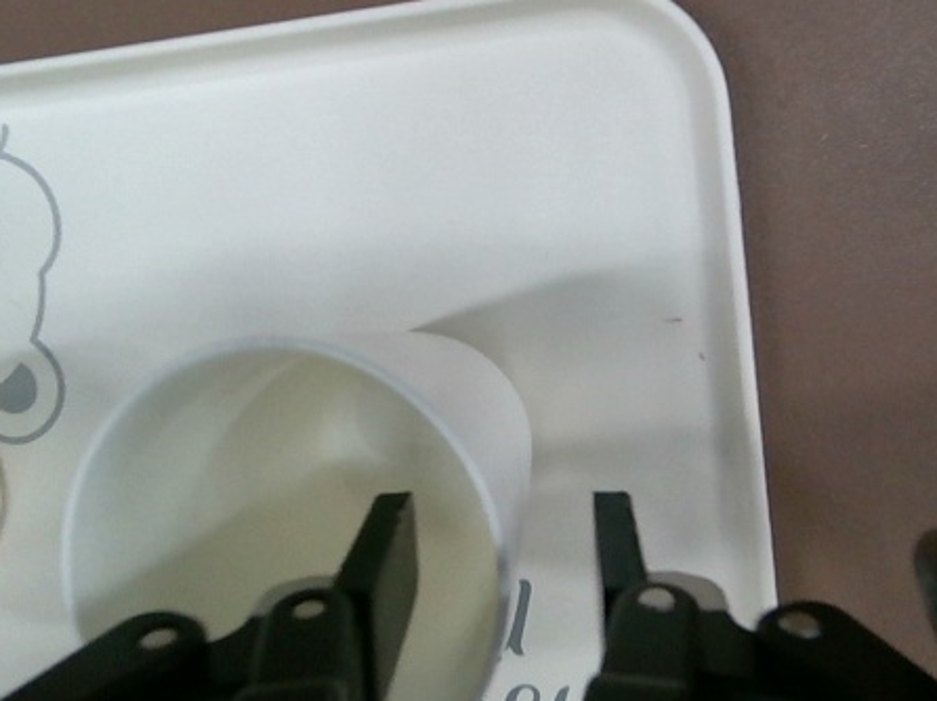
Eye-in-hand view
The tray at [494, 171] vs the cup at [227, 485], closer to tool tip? The cup
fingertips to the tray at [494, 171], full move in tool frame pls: Left by 0.4 cm, up by 7.1 cm and forward by 5.2 cm
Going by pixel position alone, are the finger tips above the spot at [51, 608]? Yes
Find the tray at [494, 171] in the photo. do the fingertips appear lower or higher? Lower
